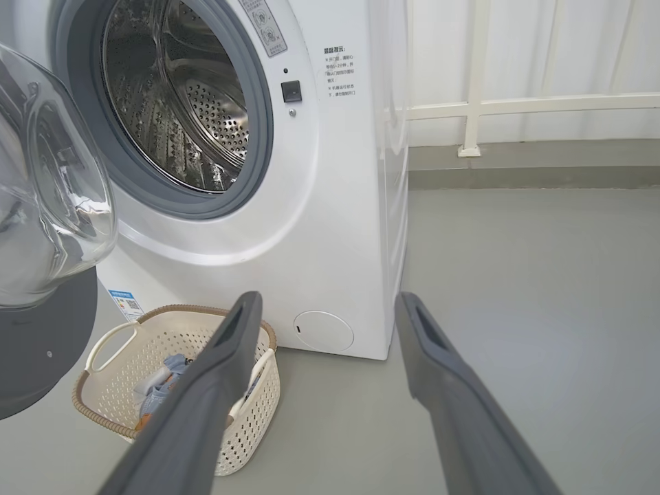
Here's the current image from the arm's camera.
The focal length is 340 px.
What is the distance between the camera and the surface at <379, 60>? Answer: Roughly 0.354 metres from the viewpoint.
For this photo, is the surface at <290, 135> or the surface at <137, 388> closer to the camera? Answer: Pretty sure it's the surface at <290, 135>.
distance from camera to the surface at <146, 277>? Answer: Roughly 0.613 metres.
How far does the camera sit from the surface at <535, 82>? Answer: 1.000 metres, roughly.
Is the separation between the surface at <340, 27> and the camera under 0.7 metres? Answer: Yes
